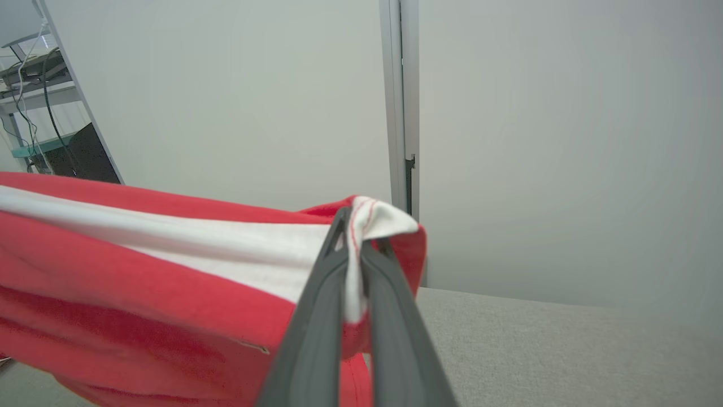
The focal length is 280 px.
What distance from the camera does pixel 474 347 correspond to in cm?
33.3

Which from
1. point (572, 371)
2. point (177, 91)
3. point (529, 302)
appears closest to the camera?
point (572, 371)

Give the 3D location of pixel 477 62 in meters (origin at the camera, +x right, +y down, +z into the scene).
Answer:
(0.210, -0.249, 0.491)

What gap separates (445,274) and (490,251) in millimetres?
132

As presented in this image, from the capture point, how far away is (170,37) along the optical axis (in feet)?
2.18

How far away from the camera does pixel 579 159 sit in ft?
1.66

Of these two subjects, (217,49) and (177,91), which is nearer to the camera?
(217,49)

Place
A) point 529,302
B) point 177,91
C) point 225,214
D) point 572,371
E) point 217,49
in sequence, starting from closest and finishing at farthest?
point 225,214 → point 572,371 → point 529,302 → point 217,49 → point 177,91

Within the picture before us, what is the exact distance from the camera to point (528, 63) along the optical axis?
18.39 inches

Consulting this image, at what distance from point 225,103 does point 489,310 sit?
734mm

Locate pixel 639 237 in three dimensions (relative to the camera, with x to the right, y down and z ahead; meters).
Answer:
(0.556, 0.074, 0.526)

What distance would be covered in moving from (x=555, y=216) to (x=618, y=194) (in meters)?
0.11

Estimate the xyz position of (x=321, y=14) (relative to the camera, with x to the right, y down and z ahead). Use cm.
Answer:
(-7.8, -37.0, 54.1)

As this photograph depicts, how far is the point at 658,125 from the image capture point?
0.44 metres

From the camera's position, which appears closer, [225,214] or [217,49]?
[225,214]

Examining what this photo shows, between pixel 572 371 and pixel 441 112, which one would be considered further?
pixel 441 112

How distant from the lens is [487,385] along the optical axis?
0.29 metres

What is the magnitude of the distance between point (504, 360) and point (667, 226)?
482 millimetres

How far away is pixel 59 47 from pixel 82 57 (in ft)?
0.30

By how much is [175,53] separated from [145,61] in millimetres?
120

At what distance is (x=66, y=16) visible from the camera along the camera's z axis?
74.2 cm

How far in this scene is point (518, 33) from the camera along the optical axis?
453mm

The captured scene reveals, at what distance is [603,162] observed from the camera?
494 mm
